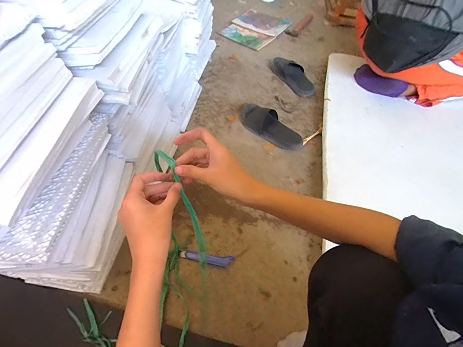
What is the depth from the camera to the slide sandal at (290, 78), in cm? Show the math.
Edges: (275, 57), (313, 94)
True size parallel to the image plane ~ 24.2 cm
Size in the image = sqrt((313 - 275)**2 + (94 - 57)**2) = 53 px
Focal length ~ 250 px
Depth = focal length * true size / size in the image = 250 * 24.2 / 53 = 114.2 cm
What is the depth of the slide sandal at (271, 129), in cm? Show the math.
Edges: (241, 110), (302, 144)
True size parallel to the image plane ~ 26.5 cm
Size in the image = sqrt((302 - 241)**2 + (144 - 110)**2) = 70 px
Depth = focal length * true size / size in the image = 250 * 26.5 / 70 = 94.6 cm
